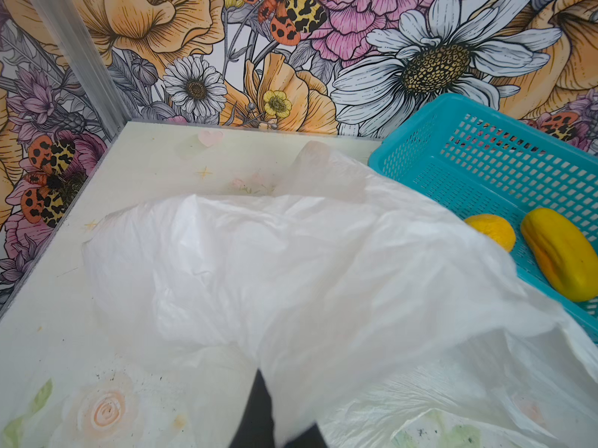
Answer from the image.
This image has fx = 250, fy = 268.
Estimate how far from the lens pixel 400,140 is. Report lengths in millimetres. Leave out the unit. 387
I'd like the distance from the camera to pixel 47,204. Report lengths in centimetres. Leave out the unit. 40.1
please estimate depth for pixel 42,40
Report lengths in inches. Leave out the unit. 14.2
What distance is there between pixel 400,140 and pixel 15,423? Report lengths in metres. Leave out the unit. 0.577
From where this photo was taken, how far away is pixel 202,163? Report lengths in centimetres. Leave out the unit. 46.9
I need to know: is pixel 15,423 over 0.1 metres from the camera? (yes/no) yes
